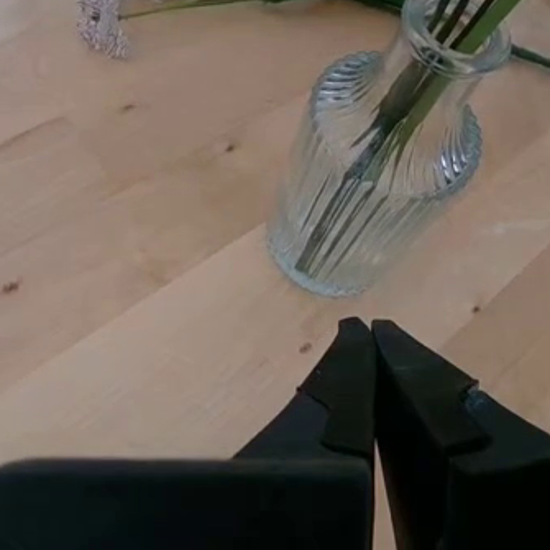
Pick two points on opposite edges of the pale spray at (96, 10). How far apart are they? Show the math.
True size: about 2.0 cm
Edges: (80, 11), (119, 10)
Size in pixels = sqrt((119 - 80)^2 + (11 - 10)^2) = 39 px
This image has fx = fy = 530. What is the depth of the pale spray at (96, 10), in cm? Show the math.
Distance = focal length * true size / size in pixels = 530 * 2.0 / 39 = 27.2 cm
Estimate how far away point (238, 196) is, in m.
0.252
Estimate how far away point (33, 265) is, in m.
0.215
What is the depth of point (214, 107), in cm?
26.9
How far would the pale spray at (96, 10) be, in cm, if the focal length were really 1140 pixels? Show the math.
Distance = focal length * true size / size in pixels = 1140 * 2.0 / 39 = 58.5 cm
